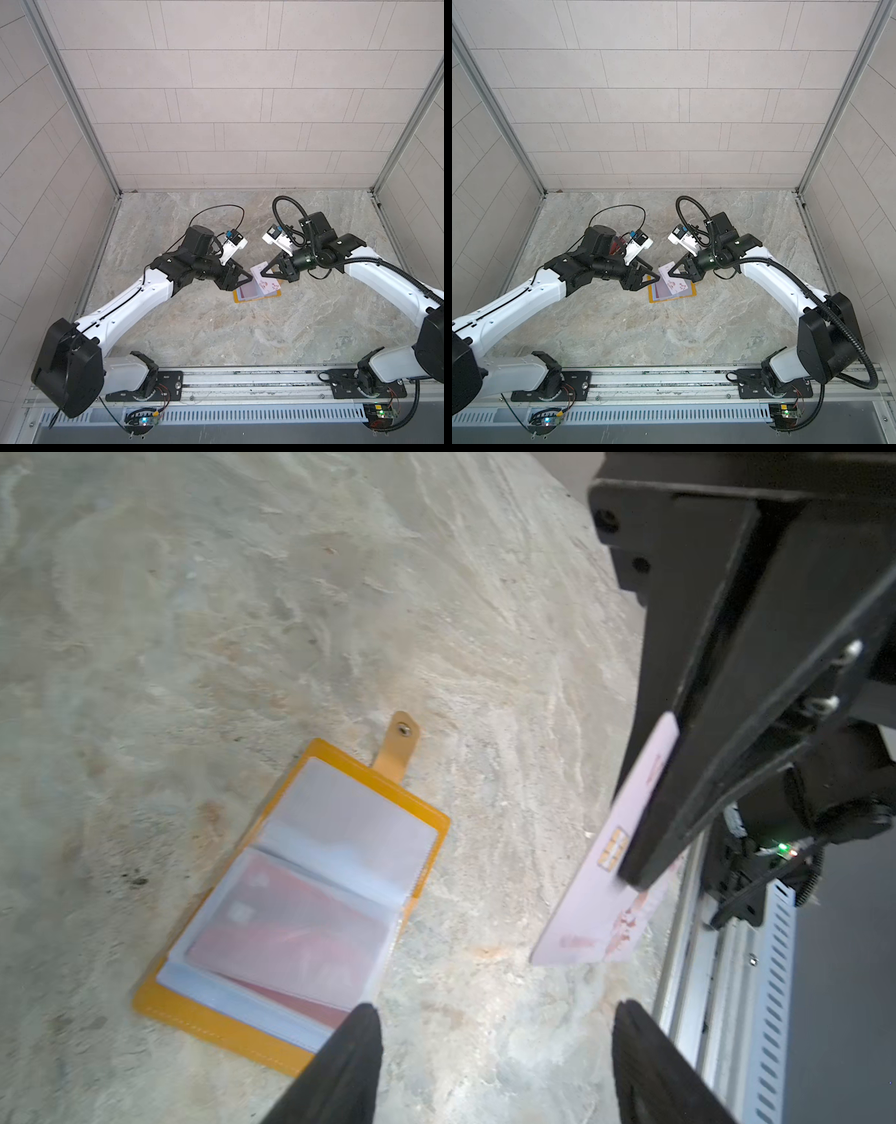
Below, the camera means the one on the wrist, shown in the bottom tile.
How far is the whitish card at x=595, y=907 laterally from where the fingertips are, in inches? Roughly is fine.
Should be 1 in right.

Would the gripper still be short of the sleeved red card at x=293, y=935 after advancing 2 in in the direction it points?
Yes.

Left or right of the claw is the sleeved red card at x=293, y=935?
Should be left.

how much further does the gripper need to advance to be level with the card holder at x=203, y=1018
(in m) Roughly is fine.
Something like 0.08 m.

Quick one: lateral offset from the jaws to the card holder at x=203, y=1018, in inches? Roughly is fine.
For the card holder at x=203, y=1018: 6 in left.

